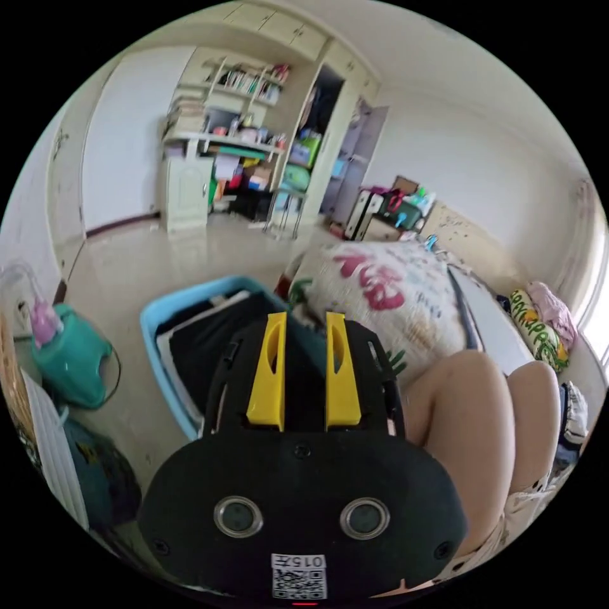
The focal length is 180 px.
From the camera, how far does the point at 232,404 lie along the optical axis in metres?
0.06

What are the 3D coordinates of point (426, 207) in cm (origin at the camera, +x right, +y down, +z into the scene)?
(163.9, -140.3, 185.3)

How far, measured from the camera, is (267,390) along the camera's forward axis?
0.231ft

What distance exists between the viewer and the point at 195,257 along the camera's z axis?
4.366 ft

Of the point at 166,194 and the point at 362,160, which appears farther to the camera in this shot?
the point at 362,160

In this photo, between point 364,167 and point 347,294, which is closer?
point 347,294

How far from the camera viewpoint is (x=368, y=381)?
0.241 ft

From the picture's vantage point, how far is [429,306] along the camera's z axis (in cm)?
45.0

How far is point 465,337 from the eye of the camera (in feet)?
1.31

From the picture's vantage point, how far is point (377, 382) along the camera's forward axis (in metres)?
0.07

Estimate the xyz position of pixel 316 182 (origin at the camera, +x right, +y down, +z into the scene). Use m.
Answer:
(0.154, -1.905, 2.257)

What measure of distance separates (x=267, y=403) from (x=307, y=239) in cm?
242.2

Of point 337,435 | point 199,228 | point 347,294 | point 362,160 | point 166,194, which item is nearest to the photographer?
point 337,435

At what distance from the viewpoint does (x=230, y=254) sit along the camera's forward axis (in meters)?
1.50

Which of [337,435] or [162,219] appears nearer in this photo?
[337,435]

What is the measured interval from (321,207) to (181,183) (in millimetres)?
2350

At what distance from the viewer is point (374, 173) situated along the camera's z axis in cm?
224.1

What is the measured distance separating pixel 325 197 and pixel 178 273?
2701 mm

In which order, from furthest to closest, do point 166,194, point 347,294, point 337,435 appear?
1. point 166,194
2. point 347,294
3. point 337,435

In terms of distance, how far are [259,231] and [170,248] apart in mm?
1086

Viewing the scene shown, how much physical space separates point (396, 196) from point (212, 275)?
241.8cm

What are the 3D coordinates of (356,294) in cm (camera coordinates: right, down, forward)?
(12.7, -4.0, 43.5)

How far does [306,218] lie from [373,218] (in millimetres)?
1107
